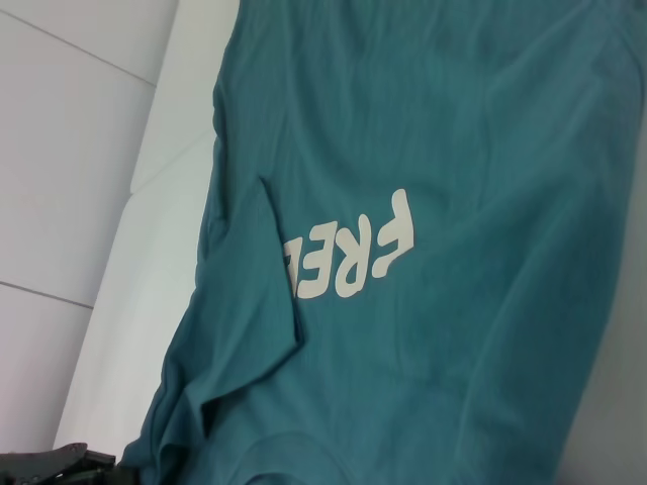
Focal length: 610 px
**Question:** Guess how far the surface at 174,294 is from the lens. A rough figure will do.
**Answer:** 63cm

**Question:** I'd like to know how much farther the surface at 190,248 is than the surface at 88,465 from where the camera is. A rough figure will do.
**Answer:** 15cm

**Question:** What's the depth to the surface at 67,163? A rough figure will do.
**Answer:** 94cm

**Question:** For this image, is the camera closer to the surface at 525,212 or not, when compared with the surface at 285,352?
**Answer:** yes

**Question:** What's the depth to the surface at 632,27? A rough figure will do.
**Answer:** 26cm

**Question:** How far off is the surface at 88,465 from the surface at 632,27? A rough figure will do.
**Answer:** 46cm

